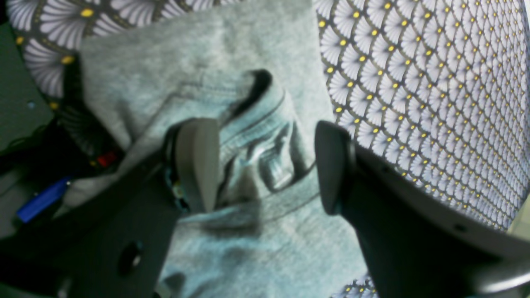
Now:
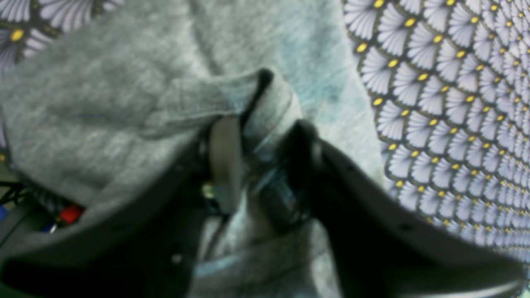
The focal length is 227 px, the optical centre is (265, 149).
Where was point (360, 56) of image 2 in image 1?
[327, 74]
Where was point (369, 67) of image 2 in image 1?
[333, 84]
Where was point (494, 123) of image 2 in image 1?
[419, 139]
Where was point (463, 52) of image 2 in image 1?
[397, 83]
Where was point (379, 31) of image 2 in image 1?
[341, 60]
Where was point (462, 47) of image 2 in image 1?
[396, 80]
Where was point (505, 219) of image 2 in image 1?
hidden
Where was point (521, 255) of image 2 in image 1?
hidden
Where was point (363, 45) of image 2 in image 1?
[330, 68]
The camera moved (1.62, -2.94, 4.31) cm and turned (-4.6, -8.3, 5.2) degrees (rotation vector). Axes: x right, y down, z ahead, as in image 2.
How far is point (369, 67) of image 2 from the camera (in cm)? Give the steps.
Same point in image 1: (333, 84)
Lens distortion: small
Corrected for the turn = (333, 84) rotated by (4.6, 8.3, -5.2) degrees = (366, 51)
Shift in y = 51 - 67 = -16 px
Pixels from centre = 51 - 149 = -98 px
Depth = (focal length * move down - pixels from centre * move ahead) / shift = (227 * (-2.94) - (-98) * 4.31) / (-16) = (-667.38 - (-422.38)) / (-16) = -245 / (-16) = 15.3 cm
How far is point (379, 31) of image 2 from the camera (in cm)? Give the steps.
Same point in image 1: (341, 60)
Lens distortion: small
Corrected for the turn = (341, 60) rotated by (4.6, 8.3, -5.2) degrees = (373, 23)
Shift in y = 23 - 31 = -8 px, too small to triangulate
Depth by eye ~ 14.9 cm
